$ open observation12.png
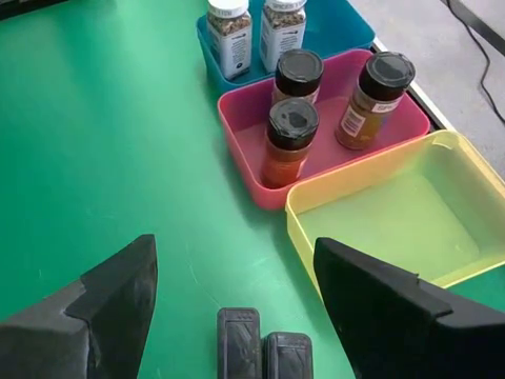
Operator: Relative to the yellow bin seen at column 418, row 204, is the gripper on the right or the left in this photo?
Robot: left
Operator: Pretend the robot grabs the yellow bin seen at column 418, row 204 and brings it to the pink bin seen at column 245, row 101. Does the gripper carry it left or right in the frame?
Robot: left
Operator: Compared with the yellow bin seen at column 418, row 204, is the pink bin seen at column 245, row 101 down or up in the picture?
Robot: up
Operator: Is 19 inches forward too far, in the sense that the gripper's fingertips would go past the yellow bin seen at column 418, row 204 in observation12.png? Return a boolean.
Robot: true
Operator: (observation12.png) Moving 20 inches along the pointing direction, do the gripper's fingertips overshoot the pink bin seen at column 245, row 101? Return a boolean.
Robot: true
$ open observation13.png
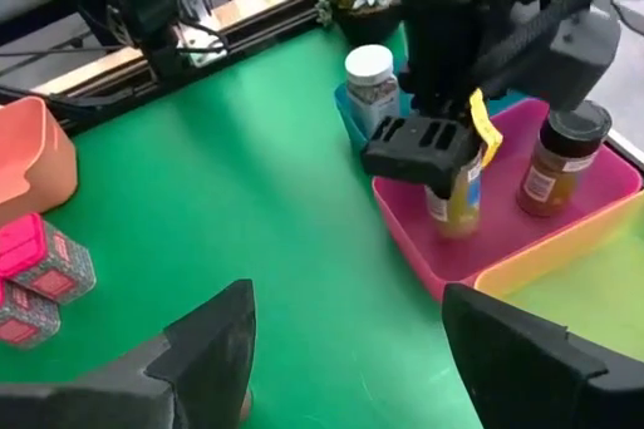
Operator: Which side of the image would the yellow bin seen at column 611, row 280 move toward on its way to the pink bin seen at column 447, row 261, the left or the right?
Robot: left
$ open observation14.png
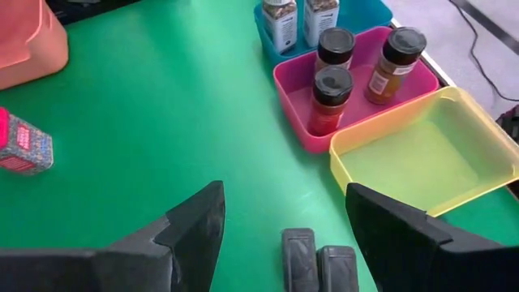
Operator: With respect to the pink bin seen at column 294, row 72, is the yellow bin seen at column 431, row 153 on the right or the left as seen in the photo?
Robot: right
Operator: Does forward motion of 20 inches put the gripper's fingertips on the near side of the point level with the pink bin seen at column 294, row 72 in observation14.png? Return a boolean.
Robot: false
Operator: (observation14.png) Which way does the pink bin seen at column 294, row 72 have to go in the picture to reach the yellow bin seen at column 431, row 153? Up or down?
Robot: down
